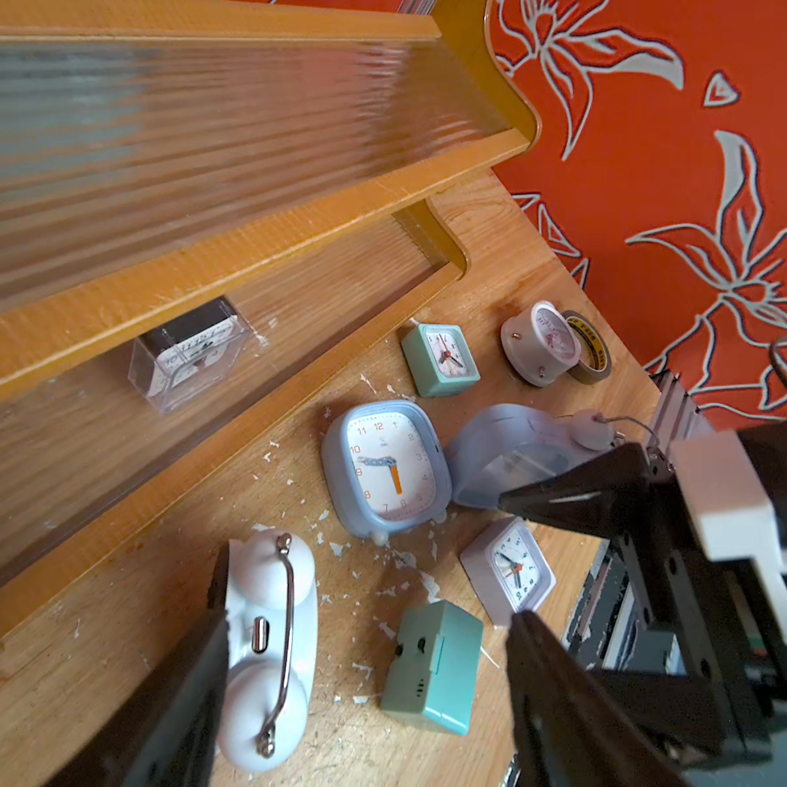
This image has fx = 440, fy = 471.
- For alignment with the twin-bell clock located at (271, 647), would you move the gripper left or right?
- left
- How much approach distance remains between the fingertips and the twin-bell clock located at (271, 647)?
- about 2.3 inches
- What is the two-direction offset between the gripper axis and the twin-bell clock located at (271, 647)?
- left: 1.5 inches / down: 3.6 inches
